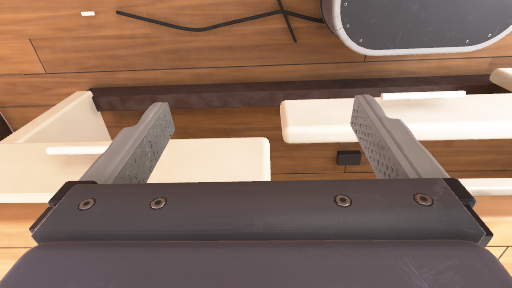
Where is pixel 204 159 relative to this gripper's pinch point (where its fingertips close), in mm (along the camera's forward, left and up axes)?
(327, 98, -48)

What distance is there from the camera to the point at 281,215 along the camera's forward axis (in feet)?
0.222

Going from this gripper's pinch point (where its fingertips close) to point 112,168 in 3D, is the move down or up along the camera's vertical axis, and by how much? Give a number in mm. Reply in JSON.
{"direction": "down", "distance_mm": 29}

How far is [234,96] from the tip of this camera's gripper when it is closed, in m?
0.795

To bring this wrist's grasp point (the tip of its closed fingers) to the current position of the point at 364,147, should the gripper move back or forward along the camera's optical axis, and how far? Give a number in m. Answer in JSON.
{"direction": "back", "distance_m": 0.025}

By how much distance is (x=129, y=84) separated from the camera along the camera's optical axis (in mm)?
1032

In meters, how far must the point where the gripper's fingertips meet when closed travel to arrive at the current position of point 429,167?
0.094

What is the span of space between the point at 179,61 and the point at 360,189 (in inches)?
39.62

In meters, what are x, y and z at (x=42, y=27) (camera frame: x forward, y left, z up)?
(0.924, 0.746, 0.407)

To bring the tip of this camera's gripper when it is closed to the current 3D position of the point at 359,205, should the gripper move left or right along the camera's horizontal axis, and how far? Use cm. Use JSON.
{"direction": "right", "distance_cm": 2.4}

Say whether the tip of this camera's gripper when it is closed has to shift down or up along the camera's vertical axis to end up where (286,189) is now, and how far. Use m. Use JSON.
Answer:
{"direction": "down", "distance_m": 0.032}

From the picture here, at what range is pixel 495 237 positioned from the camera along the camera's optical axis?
0.382 m

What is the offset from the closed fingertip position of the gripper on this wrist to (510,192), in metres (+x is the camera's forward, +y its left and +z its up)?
(0.237, -0.382, -0.092)

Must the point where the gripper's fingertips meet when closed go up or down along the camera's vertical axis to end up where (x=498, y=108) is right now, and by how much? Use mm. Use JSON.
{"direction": "up", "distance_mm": 62}

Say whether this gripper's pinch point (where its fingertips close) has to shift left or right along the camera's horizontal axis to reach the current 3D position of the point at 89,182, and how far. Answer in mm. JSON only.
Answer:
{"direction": "left", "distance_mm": 63}

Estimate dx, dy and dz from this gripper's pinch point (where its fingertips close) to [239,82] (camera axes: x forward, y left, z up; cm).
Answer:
(85.2, 6.6, 21.7)

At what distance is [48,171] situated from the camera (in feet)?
1.579

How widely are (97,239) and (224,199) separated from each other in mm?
33

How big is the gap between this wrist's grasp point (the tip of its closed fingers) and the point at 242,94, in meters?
0.789
